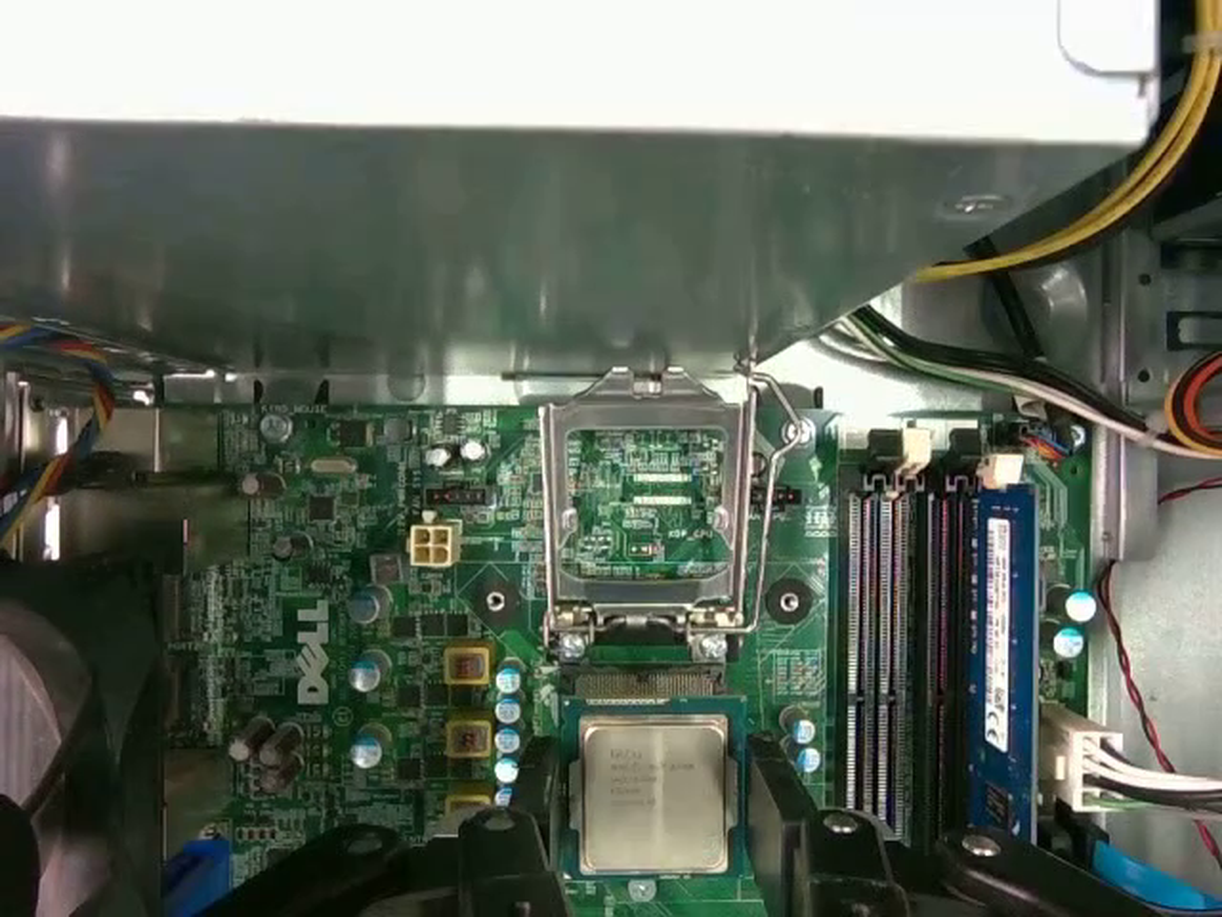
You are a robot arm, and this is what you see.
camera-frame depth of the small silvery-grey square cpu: 15.0 centimetres.
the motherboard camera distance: 18.3 centimetres.
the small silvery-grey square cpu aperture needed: 2.8 centimetres.
